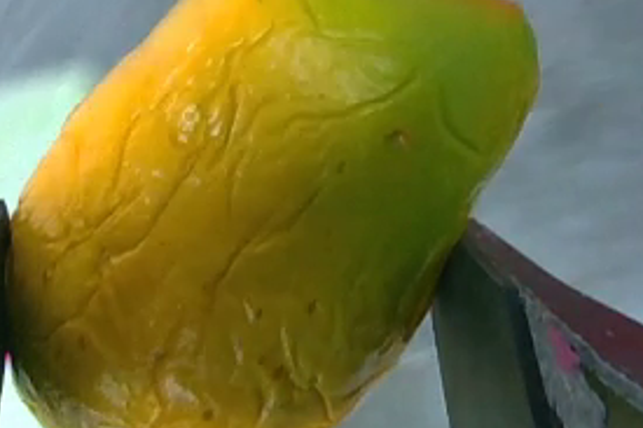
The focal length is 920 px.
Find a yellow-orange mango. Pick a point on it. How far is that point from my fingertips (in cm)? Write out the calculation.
Where the fingertips would meet: at (227, 233), depth ≈ 14.9 cm
Yellow-orange mango: at (267, 185), depth ≈ 10.8 cm
Ahead = object depth − fingertip depth = 10.8 − 14.9 = -4.1 cm
Right of the fingertips ≈ 0.5 cm
Down from the fingertips ≈ -1.1 cm
Total distance = √(ahead² + right² + down²) = √((-4.1)² + 0.5² + (-1.1)²) = 4.3 cm
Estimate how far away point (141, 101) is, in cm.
11.7
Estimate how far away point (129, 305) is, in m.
0.116
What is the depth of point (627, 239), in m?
0.339
